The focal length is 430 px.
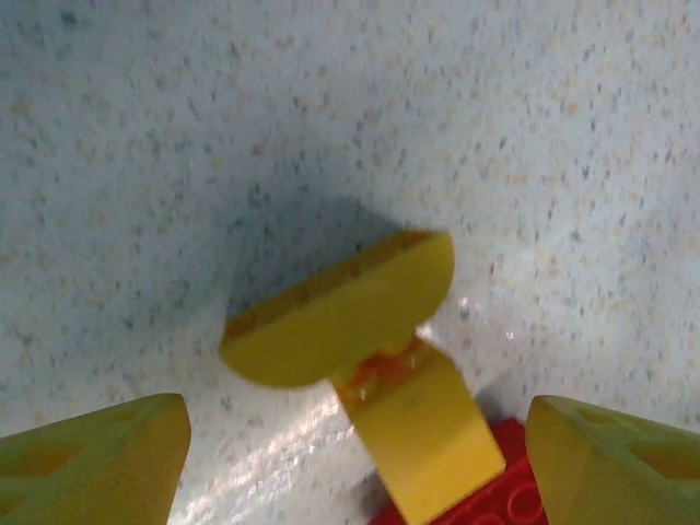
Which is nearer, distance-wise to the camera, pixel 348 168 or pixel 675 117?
pixel 348 168

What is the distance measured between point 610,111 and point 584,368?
0.309 ft

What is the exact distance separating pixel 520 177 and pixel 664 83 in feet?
0.223

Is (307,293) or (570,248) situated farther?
(570,248)

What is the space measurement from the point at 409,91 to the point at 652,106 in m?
0.094

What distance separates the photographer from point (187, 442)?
3.71 inches

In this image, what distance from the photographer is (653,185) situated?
6.19 inches

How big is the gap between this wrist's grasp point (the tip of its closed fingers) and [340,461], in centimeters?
5.7

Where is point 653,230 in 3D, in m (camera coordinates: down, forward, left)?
(-0.012, 0.159, -0.115)

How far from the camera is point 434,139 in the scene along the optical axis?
13.7cm

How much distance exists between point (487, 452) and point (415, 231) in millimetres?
66

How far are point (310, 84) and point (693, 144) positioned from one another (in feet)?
0.480

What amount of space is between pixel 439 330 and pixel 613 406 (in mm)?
81

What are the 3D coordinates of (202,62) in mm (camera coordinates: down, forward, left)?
(-56, 120, 42)

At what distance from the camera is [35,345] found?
11.7cm

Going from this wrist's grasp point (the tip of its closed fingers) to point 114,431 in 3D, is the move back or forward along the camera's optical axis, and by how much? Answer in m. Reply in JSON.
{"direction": "back", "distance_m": 0.021}

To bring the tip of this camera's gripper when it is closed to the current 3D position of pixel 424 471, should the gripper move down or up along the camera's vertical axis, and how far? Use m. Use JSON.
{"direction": "down", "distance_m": 0.022}

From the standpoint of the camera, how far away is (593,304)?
157 millimetres

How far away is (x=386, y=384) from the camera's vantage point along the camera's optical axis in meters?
0.111

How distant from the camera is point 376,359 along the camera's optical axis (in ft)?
0.385

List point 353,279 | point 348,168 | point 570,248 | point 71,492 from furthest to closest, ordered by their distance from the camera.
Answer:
1. point 570,248
2. point 348,168
3. point 353,279
4. point 71,492

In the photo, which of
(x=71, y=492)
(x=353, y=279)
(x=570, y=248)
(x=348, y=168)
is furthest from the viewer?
(x=570, y=248)

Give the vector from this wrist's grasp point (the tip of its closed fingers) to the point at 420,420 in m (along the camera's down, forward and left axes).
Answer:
(0.007, 0.018, -0.017)

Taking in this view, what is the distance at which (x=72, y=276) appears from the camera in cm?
11.8

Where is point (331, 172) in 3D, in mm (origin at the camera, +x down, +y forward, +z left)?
(-27, 131, 6)

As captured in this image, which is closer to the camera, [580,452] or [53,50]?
[580,452]

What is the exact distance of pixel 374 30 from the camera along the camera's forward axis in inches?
5.10
